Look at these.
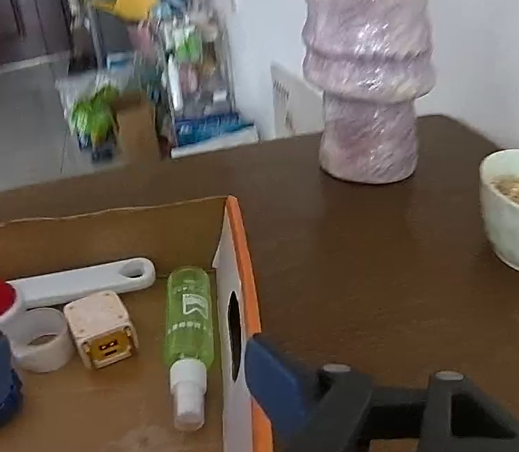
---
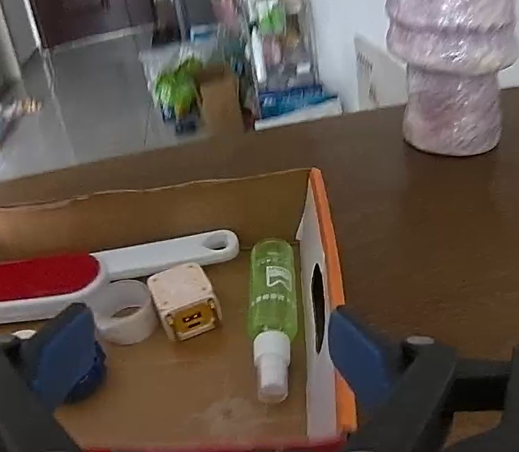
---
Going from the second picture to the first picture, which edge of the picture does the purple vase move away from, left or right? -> right
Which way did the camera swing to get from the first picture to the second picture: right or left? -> left
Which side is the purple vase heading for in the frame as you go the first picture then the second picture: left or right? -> right
